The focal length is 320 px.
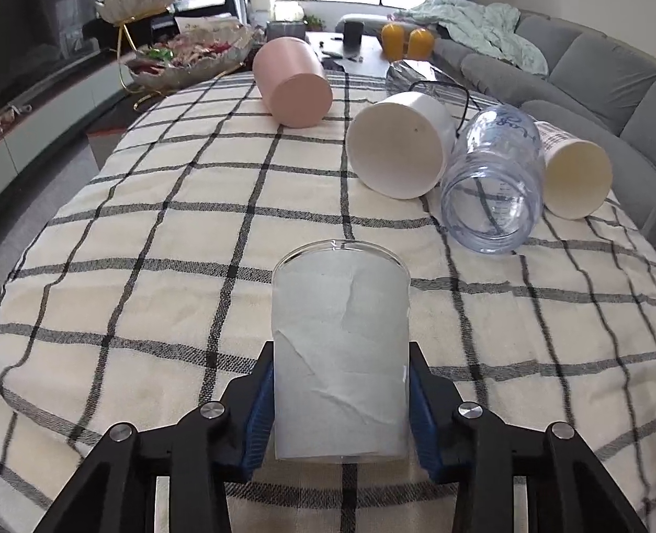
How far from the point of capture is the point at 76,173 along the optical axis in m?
1.131

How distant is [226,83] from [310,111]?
202 mm

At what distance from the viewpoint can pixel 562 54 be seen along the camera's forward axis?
1208 millimetres

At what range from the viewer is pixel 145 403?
0.112 m

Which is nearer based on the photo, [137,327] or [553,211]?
[137,327]

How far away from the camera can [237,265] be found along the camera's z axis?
167 mm

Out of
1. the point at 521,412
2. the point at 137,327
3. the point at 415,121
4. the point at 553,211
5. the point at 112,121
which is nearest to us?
the point at 521,412

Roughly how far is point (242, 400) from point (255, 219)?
13.1 cm

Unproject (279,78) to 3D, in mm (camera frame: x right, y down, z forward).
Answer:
(-43, -163, 243)

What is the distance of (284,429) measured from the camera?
3.39 inches

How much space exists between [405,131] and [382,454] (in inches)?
6.78

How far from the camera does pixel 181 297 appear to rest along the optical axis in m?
0.151

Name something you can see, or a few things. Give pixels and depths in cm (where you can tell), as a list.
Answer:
- checked cloth [161, 239]: 17.6 cm
- glass cup [342, 354]

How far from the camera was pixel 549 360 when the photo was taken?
5.27 inches

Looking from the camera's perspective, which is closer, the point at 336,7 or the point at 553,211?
the point at 553,211

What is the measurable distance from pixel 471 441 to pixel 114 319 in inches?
6.43

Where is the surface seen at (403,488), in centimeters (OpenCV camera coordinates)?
(2.7, 8.3, 9.7)

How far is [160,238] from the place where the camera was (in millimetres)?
177
